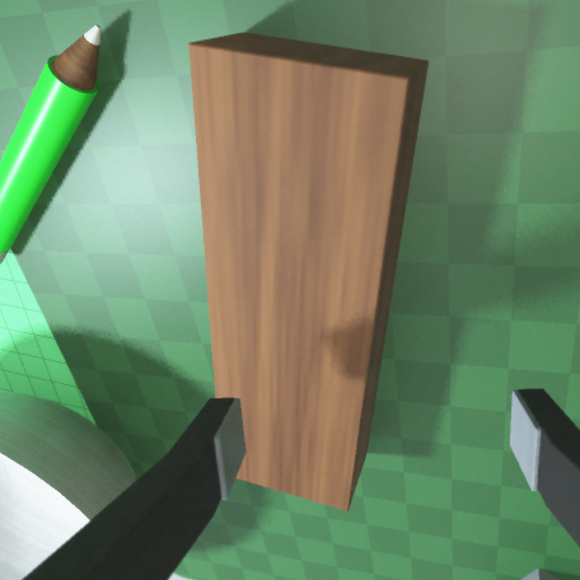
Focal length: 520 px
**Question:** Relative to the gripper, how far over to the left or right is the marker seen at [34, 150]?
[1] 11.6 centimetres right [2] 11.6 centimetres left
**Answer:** 2

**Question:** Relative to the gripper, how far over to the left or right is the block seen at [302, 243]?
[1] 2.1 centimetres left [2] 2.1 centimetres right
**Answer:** 1

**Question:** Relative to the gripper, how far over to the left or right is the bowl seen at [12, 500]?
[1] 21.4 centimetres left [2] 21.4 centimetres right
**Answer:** 1

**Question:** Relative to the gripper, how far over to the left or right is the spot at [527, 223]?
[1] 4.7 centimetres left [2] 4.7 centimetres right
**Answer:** 2

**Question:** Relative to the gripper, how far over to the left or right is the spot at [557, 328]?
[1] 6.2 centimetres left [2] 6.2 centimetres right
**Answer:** 2

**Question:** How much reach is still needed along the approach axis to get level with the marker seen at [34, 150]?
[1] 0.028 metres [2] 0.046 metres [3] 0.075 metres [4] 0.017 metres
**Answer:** 2

